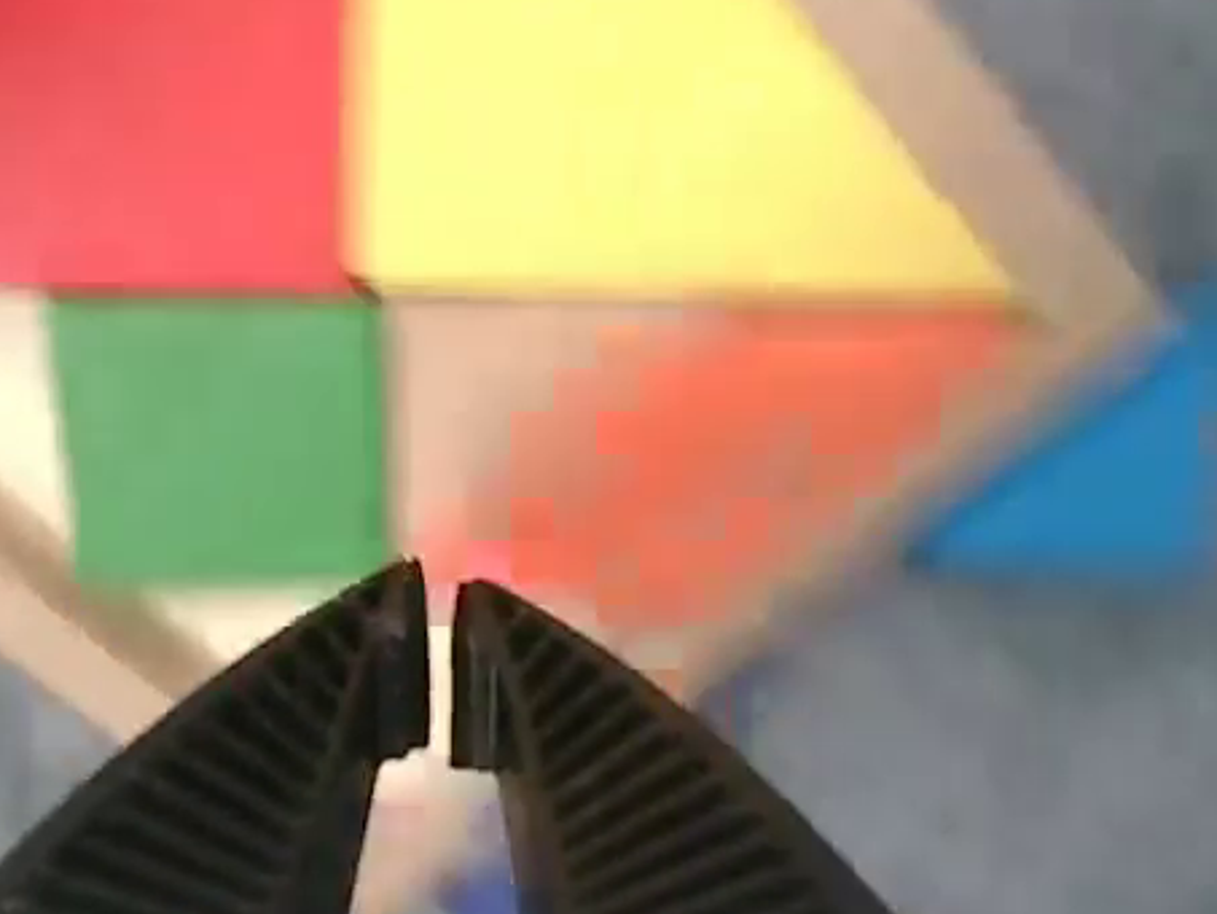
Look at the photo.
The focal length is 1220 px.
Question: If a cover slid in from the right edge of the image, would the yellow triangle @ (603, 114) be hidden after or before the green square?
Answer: before

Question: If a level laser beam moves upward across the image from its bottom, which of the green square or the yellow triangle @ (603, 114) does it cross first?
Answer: the green square

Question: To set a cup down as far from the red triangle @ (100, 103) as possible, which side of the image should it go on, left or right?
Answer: right

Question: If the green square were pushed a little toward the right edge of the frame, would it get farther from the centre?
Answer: no

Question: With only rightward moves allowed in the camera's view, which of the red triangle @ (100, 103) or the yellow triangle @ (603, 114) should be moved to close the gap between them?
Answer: the red triangle

